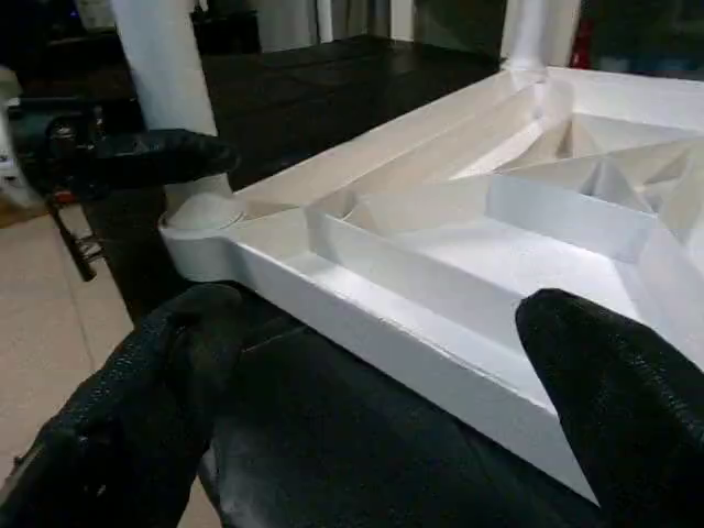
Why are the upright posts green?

The upright posts are white, not green.

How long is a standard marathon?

About 42.2 kilometres

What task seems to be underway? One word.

Assembly

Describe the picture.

Black gripper fingers are near a white ribbed frame with upright posts, which rests on a dark surface.

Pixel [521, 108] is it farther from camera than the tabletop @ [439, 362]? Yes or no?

yes

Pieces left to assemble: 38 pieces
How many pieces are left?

There are 38 pieces left to assemble.

